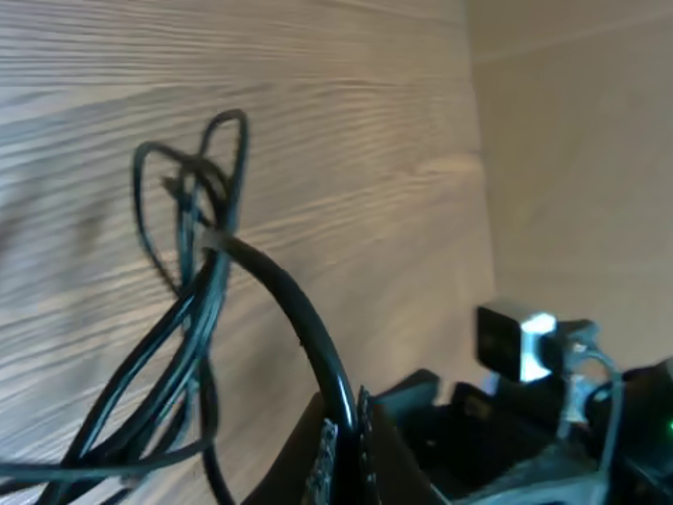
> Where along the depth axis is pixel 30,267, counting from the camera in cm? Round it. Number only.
28
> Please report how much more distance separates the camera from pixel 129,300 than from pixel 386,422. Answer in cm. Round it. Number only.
25
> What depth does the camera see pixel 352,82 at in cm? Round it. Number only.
53
